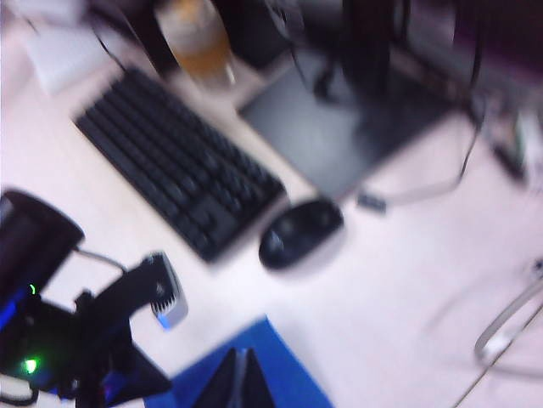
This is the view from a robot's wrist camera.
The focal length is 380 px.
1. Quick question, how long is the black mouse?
10.9 cm
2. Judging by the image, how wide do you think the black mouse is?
5.5 cm
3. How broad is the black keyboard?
13.0 cm
